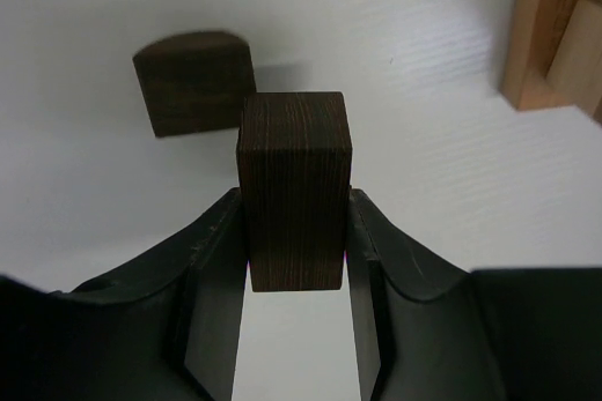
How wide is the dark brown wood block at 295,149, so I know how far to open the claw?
2.8cm
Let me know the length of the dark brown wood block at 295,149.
6.3cm
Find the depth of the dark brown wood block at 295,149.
11.3cm
